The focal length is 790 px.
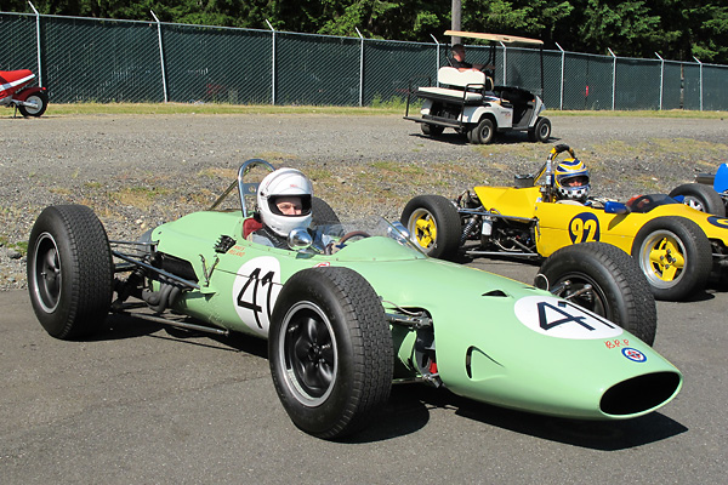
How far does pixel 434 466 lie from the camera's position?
399cm

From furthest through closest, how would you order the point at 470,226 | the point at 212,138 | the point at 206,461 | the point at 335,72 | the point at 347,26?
the point at 347,26
the point at 335,72
the point at 212,138
the point at 470,226
the point at 206,461

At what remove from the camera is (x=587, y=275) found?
17.5 feet

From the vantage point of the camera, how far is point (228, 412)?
4.63m

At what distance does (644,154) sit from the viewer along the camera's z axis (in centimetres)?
1889

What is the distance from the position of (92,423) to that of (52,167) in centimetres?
807

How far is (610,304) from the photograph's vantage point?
511cm

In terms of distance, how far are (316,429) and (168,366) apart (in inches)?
65.7

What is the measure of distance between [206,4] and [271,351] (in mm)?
28059

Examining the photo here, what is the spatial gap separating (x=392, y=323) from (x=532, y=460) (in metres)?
1.08

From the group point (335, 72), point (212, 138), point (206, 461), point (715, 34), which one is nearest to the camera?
point (206, 461)

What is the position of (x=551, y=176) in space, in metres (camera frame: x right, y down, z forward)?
(2.26, -0.80, 9.46)

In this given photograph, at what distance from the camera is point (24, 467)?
3.90 metres

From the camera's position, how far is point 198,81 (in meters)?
23.3

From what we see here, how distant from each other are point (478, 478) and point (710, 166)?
1735cm

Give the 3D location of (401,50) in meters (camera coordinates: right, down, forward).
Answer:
(1.26, -6.54, 26.73)

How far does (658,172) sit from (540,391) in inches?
567

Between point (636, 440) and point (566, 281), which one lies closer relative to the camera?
point (636, 440)

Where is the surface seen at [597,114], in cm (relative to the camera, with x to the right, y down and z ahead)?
(883, -484, 2972)

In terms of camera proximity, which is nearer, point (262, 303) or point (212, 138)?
point (262, 303)

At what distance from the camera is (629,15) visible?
38625 mm

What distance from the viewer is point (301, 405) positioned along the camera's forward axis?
4328 mm
